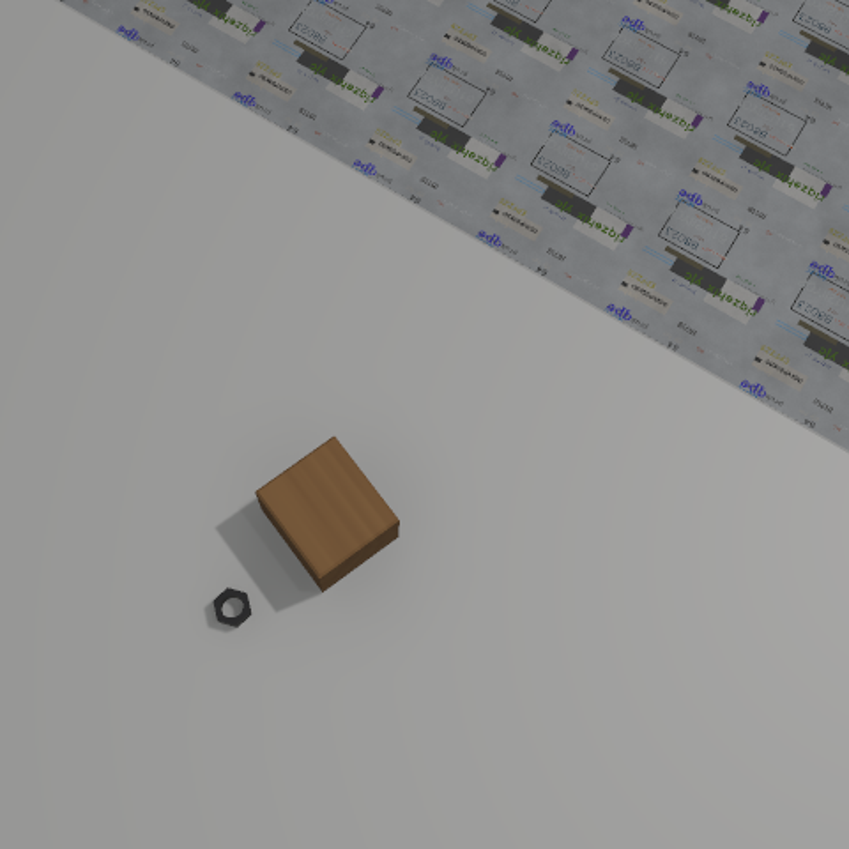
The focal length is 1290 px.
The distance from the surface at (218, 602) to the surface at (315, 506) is 5.4 centimeters.
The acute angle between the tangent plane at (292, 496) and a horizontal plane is 0 degrees.
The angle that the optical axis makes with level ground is 72 degrees.
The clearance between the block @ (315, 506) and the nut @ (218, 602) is 2.4 centimeters.
